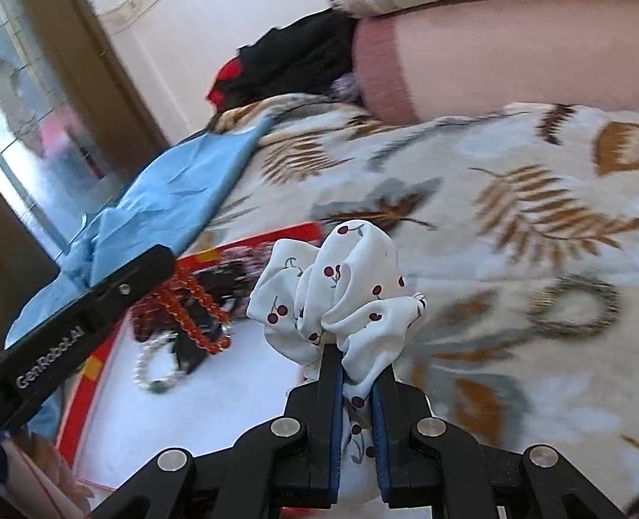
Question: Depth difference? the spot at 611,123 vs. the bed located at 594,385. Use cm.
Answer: 15.3

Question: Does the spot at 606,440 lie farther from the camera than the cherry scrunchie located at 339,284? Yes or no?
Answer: Yes.

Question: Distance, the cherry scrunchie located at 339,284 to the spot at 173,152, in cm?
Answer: 74.2

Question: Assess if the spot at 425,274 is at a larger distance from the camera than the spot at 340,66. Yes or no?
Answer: No.

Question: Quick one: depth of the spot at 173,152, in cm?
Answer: 73.2

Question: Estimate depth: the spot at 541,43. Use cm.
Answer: 37.9

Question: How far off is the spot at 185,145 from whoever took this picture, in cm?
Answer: 72.6

